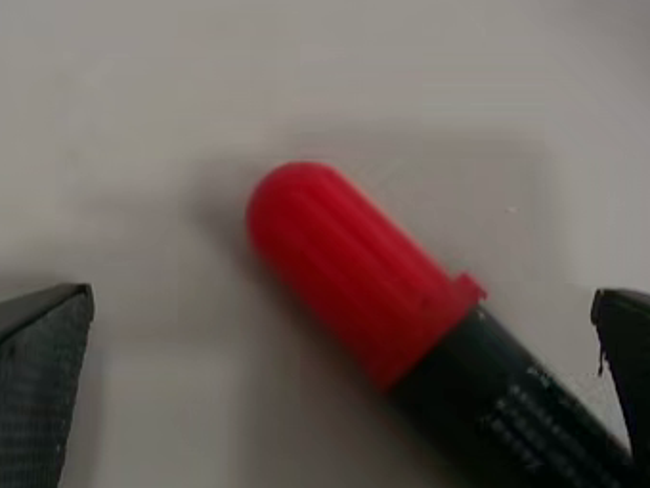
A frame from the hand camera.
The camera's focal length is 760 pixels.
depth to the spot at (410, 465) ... 10 cm
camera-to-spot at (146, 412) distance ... 10 cm
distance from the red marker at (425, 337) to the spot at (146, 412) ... 4 cm
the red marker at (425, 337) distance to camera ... 10 cm
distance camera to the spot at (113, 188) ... 11 cm
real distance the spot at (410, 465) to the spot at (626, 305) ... 4 cm
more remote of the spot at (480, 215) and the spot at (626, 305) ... the spot at (480, 215)
